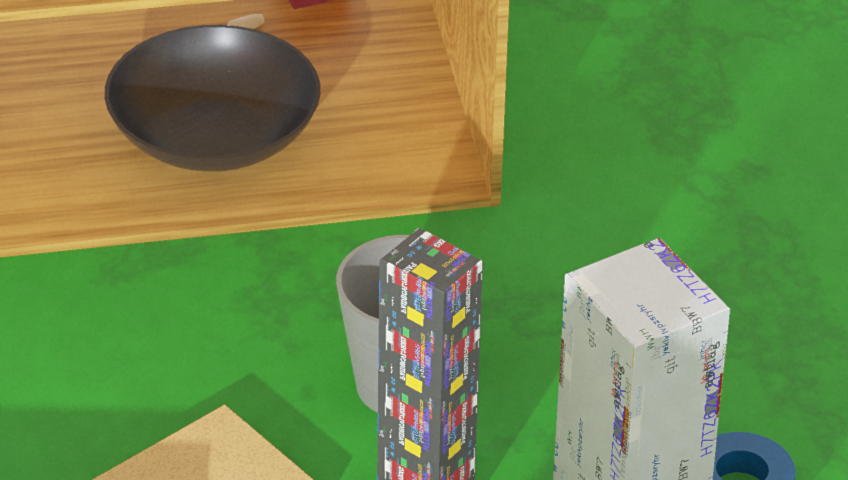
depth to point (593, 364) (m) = 1.90
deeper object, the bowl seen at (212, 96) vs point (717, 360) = bowl seen at (212, 96)
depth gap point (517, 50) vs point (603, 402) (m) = 0.47
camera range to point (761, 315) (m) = 2.17
